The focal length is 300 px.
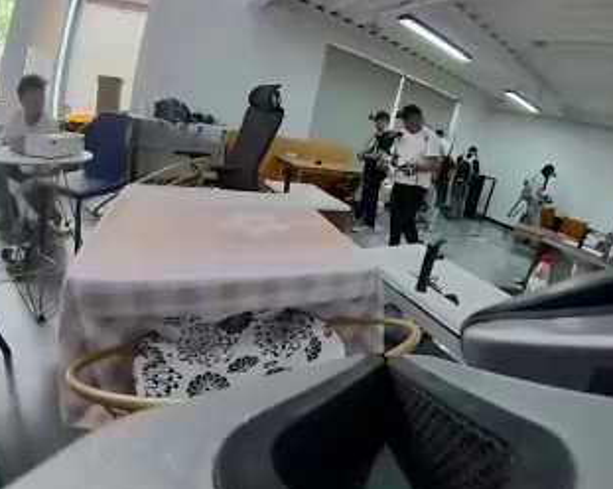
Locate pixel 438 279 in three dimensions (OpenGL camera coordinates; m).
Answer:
(0.562, -0.160, -1.203)

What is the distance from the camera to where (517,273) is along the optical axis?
3314mm

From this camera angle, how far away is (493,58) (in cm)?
285.4

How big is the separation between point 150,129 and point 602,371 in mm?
3720

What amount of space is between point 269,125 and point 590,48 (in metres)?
3.614

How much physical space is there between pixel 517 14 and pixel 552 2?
0.501 m

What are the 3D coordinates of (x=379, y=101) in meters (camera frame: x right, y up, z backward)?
(1.130, 2.371, -4.474)

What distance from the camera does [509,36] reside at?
8.270 feet

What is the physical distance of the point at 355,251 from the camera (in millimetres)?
757

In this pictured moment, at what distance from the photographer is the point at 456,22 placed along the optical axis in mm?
2468

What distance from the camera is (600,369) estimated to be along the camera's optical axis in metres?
0.051

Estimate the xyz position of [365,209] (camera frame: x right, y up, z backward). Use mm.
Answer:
(773, 456, -3889)

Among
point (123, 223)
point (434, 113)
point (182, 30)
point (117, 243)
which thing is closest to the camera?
point (117, 243)

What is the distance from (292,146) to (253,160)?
2.487 m

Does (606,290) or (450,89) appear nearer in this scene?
(606,290)

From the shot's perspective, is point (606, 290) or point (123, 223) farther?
point (123, 223)

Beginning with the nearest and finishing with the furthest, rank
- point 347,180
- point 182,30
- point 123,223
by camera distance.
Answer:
point 123,223, point 182,30, point 347,180

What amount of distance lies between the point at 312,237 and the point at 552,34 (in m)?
3.655

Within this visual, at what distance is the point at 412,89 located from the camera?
14.999 feet

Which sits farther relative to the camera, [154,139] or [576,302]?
[154,139]

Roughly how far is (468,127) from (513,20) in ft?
11.831

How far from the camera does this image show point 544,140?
4.449 metres

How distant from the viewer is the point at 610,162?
136.97 inches
